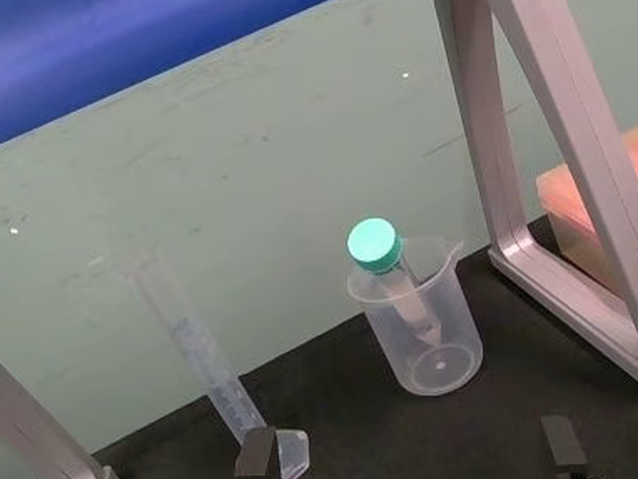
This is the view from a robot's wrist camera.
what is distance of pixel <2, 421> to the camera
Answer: 36.7 centimeters
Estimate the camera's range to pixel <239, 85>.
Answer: 64.5 centimeters
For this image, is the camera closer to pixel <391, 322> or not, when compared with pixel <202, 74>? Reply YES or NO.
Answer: YES
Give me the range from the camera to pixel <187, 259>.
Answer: 71.2 centimeters
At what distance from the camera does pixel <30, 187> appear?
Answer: 66.0 centimeters
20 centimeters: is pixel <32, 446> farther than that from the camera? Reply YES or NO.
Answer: YES
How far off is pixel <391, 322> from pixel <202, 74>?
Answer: 39.5 centimeters
